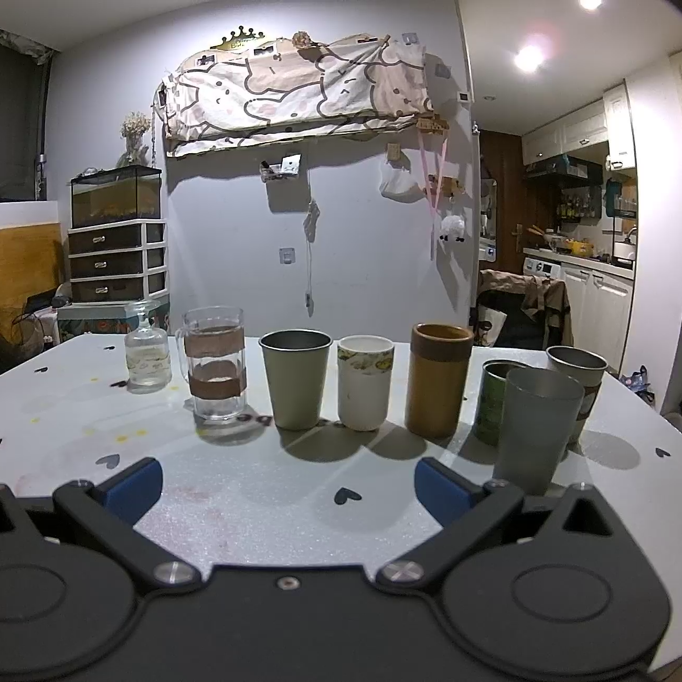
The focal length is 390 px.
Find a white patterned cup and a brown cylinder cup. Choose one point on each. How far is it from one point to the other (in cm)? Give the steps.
White patterned cup: at (365, 382), depth ≈ 40.2 cm
Brown cylinder cup: at (439, 379), depth ≈ 38.9 cm
Offset in the image plane ≈ 7.9 cm
Depth offset = 40.2 - 38.9 = 1.3 cm
Total distance = √(offset in the image plane² + depth offset²) = √(7.9² + 1.3²) = 8.0 cm
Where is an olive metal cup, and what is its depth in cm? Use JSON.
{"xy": [295, 379], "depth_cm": 41.3}
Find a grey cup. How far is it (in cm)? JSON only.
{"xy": [542, 428], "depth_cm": 26.2}
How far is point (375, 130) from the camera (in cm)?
108.1
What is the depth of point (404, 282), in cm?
126.4
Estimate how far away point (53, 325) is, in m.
1.19
